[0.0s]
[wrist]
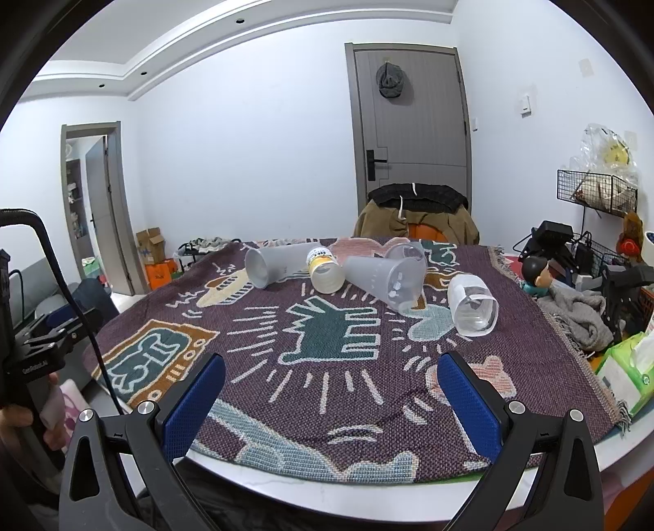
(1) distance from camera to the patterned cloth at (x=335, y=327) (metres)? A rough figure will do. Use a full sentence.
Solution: Measured from the camera, the patterned cloth at (x=335, y=327) is 0.4 meters away.
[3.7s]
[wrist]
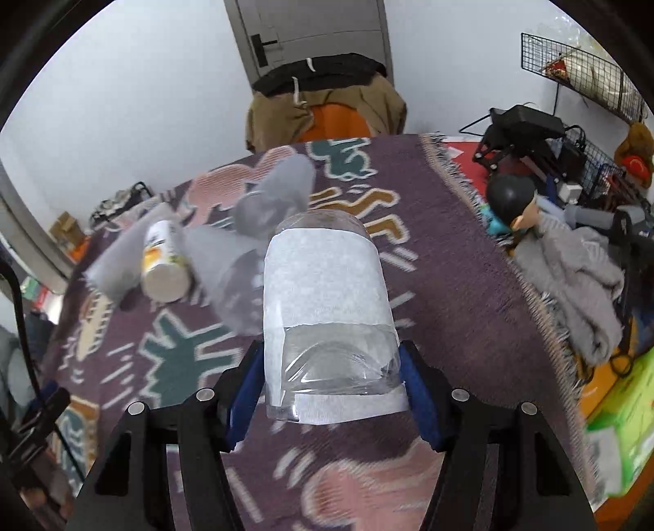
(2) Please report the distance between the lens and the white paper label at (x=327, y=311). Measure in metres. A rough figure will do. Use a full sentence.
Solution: The distance from the camera to the white paper label at (x=327, y=311) is 0.1 meters.
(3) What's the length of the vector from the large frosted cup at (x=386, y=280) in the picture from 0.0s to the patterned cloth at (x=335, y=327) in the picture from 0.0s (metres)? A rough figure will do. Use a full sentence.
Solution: The large frosted cup at (x=386, y=280) in the picture from 0.0s and the patterned cloth at (x=335, y=327) in the picture from 0.0s sit about 0.1 meters from each other.
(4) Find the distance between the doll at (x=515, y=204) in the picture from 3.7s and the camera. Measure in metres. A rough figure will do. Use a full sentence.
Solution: The depth of the doll at (x=515, y=204) in the picture from 3.7s is 0.2 meters.
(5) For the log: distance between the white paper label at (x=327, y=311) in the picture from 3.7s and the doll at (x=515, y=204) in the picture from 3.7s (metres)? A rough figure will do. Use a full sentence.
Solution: The doll at (x=515, y=204) in the picture from 3.7s lies at a distance from the white paper label at (x=327, y=311) in the picture from 3.7s of about 0.2 meters.
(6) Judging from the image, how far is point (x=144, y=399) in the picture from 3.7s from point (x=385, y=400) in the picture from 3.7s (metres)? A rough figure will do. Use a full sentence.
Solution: The actual distance between point (x=144, y=399) in the picture from 3.7s and point (x=385, y=400) in the picture from 3.7s is close to 0.3 meters.
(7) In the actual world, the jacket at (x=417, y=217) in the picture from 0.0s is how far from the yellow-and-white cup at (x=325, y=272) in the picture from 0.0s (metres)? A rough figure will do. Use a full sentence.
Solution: The distance of the jacket at (x=417, y=217) in the picture from 0.0s from the yellow-and-white cup at (x=325, y=272) in the picture from 0.0s is about 0.9 meters.
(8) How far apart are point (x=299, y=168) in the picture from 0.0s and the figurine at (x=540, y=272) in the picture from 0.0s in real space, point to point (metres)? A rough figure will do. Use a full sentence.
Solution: Going straight from point (x=299, y=168) in the picture from 0.0s to the figurine at (x=540, y=272) in the picture from 0.0s covers 1.8 meters.
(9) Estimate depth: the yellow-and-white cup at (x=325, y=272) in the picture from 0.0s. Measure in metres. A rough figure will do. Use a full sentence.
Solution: In camera coordinates, the yellow-and-white cup at (x=325, y=272) in the picture from 0.0s has a depth of 0.5 meters.
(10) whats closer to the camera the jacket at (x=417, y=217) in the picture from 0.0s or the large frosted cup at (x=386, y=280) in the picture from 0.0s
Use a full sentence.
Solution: Of the large frosted cup at (x=386, y=280) in the picture from 0.0s and the jacket at (x=417, y=217) in the picture from 0.0s, the one nearer the lens is the large frosted cup.
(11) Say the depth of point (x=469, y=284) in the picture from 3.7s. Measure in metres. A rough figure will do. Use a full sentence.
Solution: Measured from the camera, point (x=469, y=284) in the picture from 3.7s is 0.2 meters away.
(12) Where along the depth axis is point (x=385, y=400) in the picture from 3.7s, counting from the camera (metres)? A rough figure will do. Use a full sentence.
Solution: In camera coordinates, point (x=385, y=400) in the picture from 3.7s has a depth of 0.1 meters.
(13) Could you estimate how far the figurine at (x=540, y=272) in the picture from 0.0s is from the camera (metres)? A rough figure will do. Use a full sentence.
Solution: The figurine at (x=540, y=272) in the picture from 0.0s has a depth from the camera of 0.3 meters.
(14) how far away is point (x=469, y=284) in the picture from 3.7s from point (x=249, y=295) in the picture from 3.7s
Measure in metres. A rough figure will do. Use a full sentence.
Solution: Between point (x=249, y=295) in the picture from 3.7s and point (x=469, y=284) in the picture from 3.7s, the distance is 0.2 meters.
